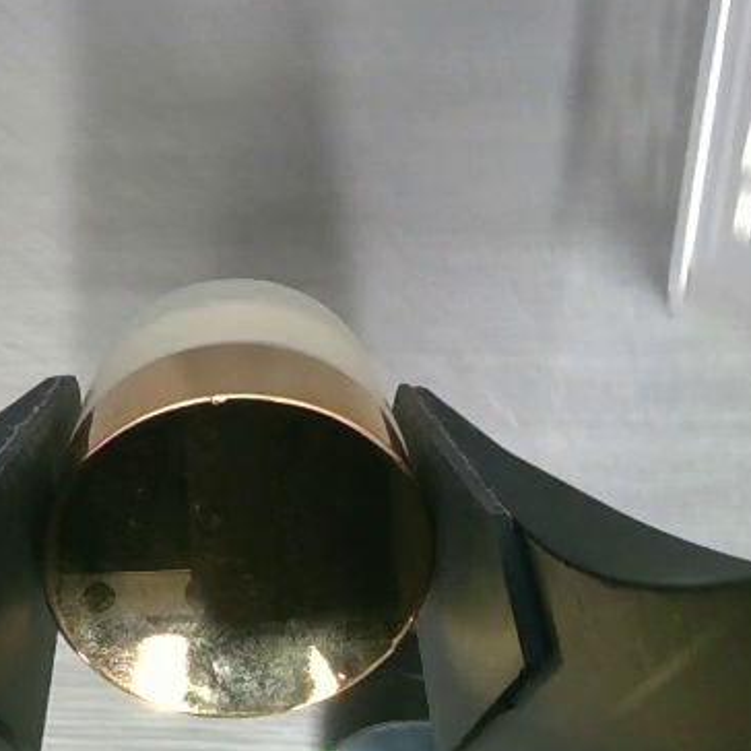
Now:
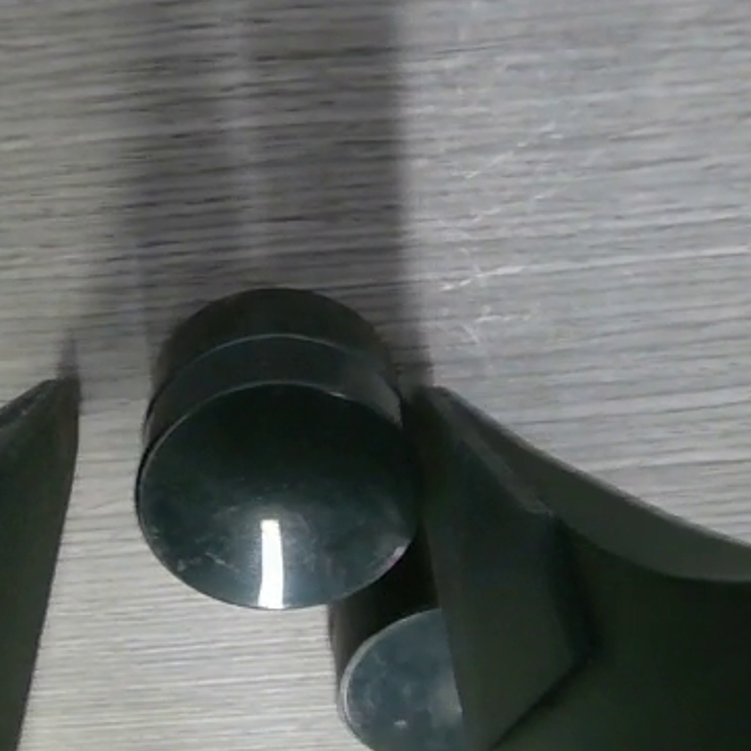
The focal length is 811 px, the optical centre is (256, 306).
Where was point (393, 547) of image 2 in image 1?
moved
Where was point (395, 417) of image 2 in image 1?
moved
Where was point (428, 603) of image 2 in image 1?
moved
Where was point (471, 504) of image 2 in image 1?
on the gripper
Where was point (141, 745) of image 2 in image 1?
out of view
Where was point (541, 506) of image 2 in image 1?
on the gripper
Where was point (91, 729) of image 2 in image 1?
out of view
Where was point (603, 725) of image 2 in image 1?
on the gripper
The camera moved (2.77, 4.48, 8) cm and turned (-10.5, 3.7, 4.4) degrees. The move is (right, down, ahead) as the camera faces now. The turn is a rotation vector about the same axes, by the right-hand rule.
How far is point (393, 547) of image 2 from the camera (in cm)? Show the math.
Match in image 1: it moved, so can't triangulate
Depth ~ 12.5 cm
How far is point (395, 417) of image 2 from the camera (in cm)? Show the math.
Match in image 1: it moved, so can't triangulate
Depth ~ 11.9 cm
